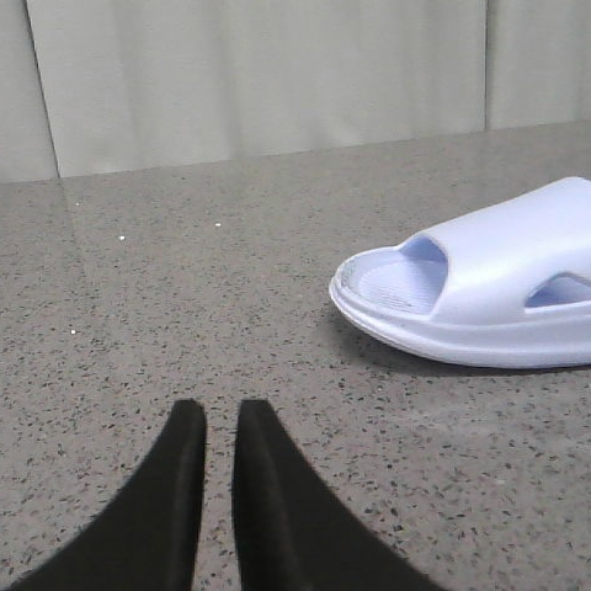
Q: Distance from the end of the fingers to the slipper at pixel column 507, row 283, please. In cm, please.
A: 18cm
